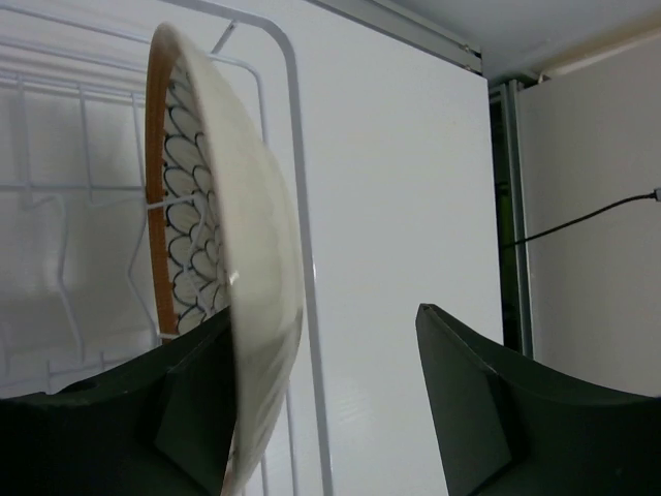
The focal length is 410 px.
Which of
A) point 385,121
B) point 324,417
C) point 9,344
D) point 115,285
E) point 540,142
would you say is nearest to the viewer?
point 9,344

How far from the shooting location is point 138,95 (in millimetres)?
290

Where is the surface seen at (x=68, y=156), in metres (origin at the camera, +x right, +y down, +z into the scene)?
(-0.175, -0.063, 0.261)

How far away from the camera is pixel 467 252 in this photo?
0.532m

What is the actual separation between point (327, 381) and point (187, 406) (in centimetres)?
30.6

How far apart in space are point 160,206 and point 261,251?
0.132 metres

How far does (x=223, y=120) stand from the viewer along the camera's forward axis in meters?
0.115

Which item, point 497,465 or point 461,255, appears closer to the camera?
point 497,465

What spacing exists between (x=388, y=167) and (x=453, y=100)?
0.548 ft

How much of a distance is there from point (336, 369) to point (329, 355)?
15mm

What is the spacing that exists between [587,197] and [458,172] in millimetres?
300

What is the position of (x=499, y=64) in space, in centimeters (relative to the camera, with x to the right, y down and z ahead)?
(28.7, -33.5, 71.6)

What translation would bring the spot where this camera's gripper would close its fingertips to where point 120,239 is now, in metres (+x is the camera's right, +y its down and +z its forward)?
(-0.147, -0.031, 0.129)

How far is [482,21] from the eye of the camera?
0.570m

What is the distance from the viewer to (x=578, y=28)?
0.611 metres

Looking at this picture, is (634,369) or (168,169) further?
(634,369)

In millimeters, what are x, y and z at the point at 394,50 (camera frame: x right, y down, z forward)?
(64, -233, 465)

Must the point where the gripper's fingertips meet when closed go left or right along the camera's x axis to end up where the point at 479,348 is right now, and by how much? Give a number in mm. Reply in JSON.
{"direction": "right", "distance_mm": 37}

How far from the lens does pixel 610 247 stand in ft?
2.136

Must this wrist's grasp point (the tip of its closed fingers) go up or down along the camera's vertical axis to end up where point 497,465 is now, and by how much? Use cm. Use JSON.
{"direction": "down", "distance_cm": 1.8}

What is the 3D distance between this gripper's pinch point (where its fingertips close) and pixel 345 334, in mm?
254

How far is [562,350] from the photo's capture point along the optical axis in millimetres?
717

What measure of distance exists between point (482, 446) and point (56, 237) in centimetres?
27.5

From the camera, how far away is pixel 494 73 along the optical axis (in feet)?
2.464

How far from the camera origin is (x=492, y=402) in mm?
77

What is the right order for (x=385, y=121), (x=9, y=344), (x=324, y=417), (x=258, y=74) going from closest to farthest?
1. (x=9, y=344)
2. (x=258, y=74)
3. (x=324, y=417)
4. (x=385, y=121)

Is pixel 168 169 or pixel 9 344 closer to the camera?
pixel 168 169
